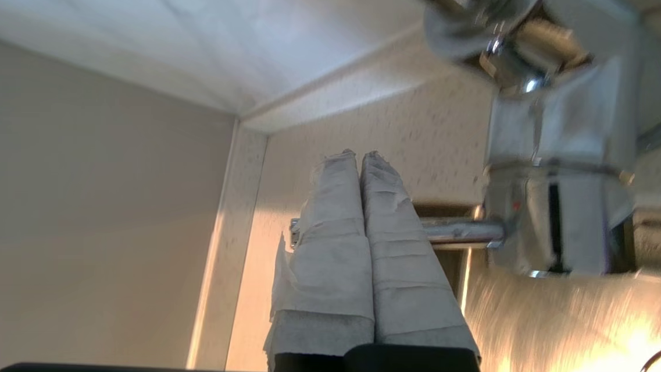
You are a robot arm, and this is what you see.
Does the surface at 533,56 appear closer to the camera than the surface at 159,255 in this picture? Format: JSON -> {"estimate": true}
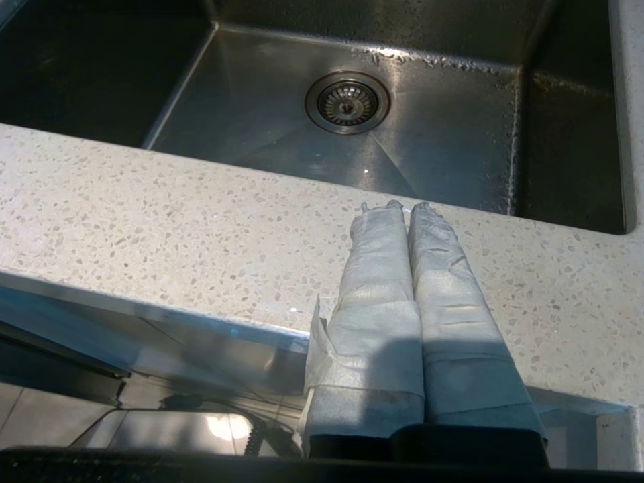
Does the surface at 282,227 appear closer to the camera than the surface at 72,108 in this picture? Format: JSON -> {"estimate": true}
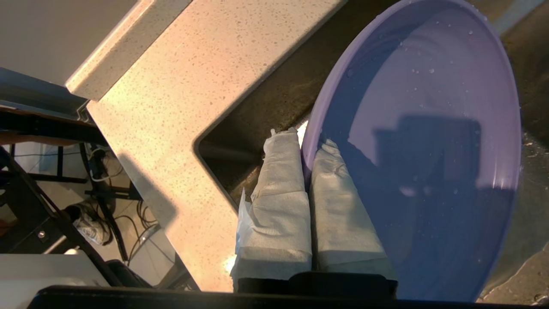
Does the surface at 182,170 appear closer to the camera than the surface at 103,195 in this picture? Format: JSON -> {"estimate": true}
